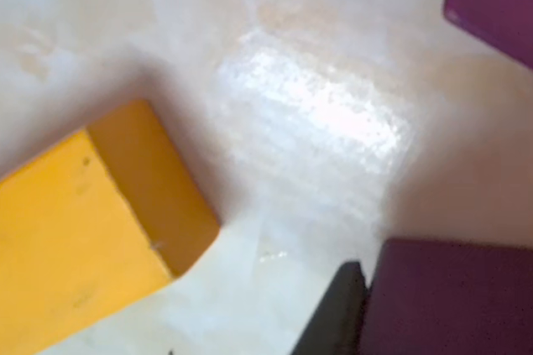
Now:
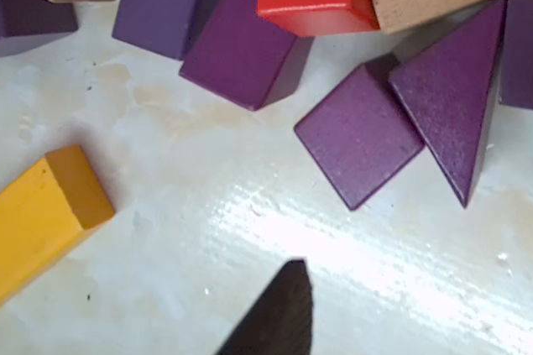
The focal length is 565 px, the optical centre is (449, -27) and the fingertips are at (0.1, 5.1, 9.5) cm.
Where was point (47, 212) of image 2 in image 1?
[95, 241]
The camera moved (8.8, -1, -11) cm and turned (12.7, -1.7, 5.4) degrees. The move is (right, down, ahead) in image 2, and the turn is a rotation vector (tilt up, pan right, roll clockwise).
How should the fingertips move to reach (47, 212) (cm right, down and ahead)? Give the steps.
Same point in image 1: (95, 241)
Lens distortion: small
With the camera's turn undone = (95, 241) rotated by (-12.7, 1.7, -5.4) degrees = (103, 446)
Disparity in y = 446 - 212 = 234 px
Pixels from centre = 446 - (-27) = 473 px
Depth = (focal length · move down - pixels from centre · move ahead) / disparity = (565 · (-1) - 473 · (-11)) / 234 = (-565 - (-5203)) / 234 = 4638 / 234 = 19.8 cm
Right of the camera ≈ -14.2 cm
Down from the camera ≈ 7.9 cm
From the fingertips = (right, down, depth) - fingertips = (-14.2, 7.9, 19.8) - (0.1, 5.1, 9.5) = (-14.3, 2.8, 10.3) cm
Is that point where the fingertips would close? no
